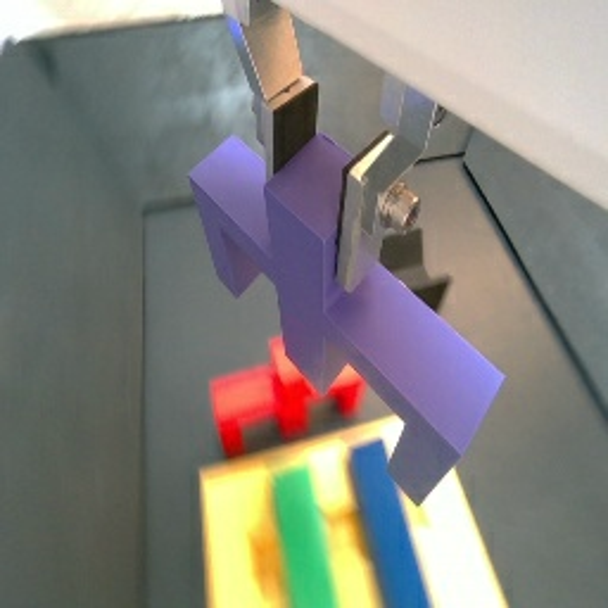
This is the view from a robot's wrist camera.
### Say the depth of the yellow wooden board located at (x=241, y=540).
~0.321 m

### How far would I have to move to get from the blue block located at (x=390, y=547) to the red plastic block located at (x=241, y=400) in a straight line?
~0.166 m

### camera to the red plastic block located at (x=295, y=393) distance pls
~0.361 m

